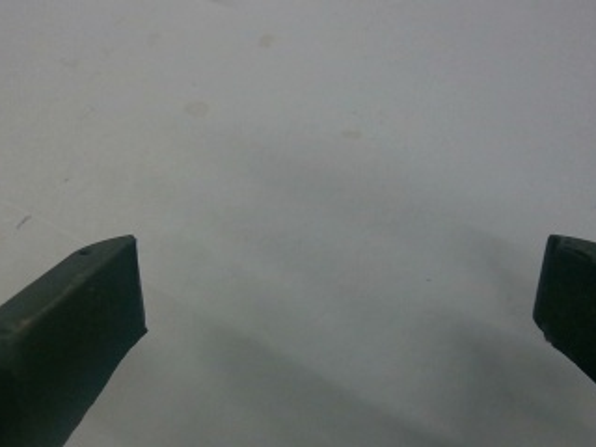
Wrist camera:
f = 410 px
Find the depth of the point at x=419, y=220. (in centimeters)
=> 13cm.
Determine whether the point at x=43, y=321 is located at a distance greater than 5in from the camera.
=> No.
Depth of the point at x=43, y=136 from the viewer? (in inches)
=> 6in.
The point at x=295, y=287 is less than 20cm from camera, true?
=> Yes.
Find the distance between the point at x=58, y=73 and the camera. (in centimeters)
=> 17cm.
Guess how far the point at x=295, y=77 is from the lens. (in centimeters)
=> 16cm.
